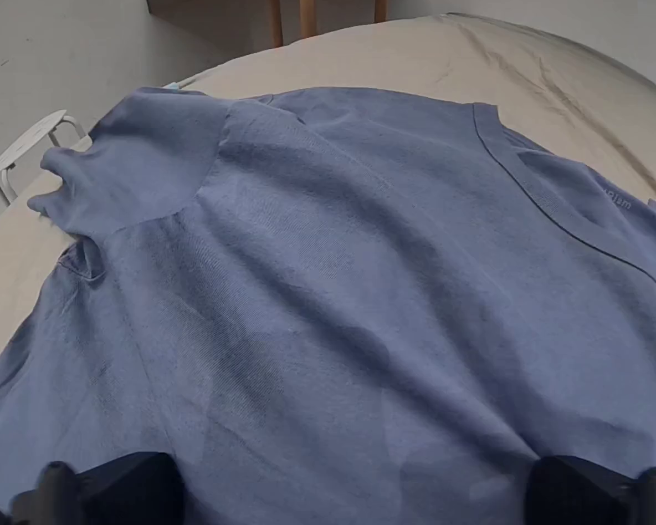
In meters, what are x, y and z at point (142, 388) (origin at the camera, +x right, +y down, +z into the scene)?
(-0.094, 0.059, 0.132)

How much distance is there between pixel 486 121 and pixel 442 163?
79 millimetres

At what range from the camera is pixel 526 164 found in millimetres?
204

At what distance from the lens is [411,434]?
0.359 feet

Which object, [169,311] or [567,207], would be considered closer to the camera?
[169,311]

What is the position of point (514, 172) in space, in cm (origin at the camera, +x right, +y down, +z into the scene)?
(13.1, -6.9, 19.6)

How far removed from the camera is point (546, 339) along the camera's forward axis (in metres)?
0.129

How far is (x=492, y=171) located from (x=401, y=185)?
0.232ft

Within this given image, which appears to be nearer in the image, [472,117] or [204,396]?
[204,396]

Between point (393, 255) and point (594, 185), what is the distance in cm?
17.7

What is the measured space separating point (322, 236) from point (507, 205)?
0.396ft

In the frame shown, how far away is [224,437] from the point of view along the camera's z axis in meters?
0.115

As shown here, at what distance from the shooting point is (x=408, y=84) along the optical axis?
284 millimetres

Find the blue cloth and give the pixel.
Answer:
(340, 312)

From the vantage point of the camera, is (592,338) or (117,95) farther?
(117,95)

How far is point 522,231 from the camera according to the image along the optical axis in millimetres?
170

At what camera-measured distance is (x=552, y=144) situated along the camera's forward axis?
212mm

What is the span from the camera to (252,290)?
0.149 meters
